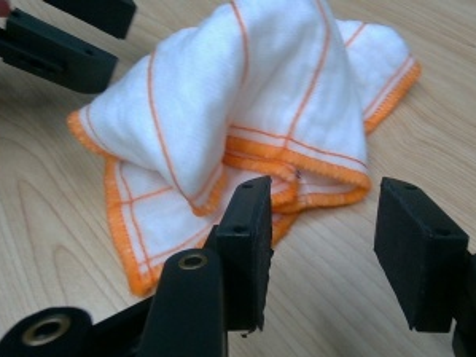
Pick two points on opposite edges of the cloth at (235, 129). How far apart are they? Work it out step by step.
Actual size ≈ 18.2 cm
Opposite edges: (105, 192), (406, 47)
Size in the image = √((406 − 105)² + (192 − 47)²) = 334 px
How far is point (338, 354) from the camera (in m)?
0.132
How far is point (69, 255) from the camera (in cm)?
15.4
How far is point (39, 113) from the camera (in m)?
0.204
